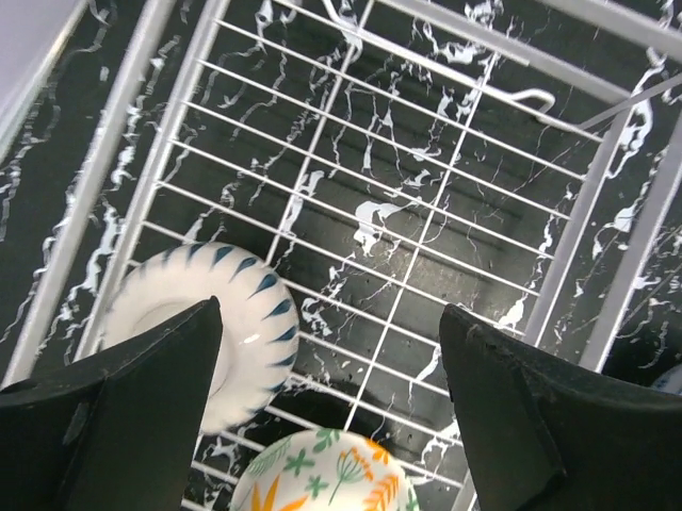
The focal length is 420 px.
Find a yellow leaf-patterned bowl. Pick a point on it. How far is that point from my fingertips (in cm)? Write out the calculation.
Where the fingertips would meet: at (328, 311), depth ≈ 14.9 cm
Yellow leaf-patterned bowl: at (323, 468), depth ≈ 23.7 cm
Ahead = object depth - fingertip depth = 23.7 - 14.9 = 8.8 cm
Right of the fingertips ≈ -0.4 cm
Down from the fingertips ≈ 10.1 cm
Total distance = sqrt(ahead^2 + right^2 + down^2) = sqrt(8.8^2 + (-0.4)^2 + 10.1^2) = 13.4 cm
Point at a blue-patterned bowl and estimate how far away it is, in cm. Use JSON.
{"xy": [183, 276], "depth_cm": 22.3}
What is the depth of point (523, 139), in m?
0.303
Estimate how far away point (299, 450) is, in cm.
25.0
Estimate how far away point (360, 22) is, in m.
0.300
